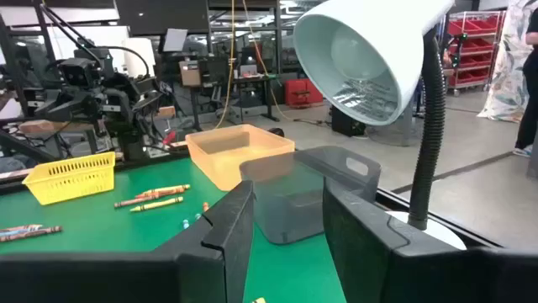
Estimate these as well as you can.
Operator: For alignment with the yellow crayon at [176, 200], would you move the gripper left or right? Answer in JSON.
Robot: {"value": "left"}
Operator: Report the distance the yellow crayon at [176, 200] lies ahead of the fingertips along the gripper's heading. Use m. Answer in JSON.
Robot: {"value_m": 0.340}
